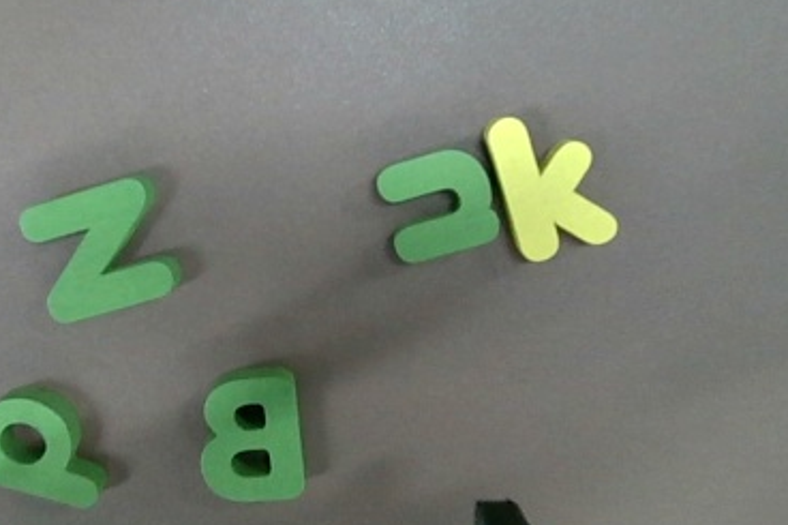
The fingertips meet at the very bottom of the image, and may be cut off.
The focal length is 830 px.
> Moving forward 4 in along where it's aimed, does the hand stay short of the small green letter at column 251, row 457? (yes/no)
no
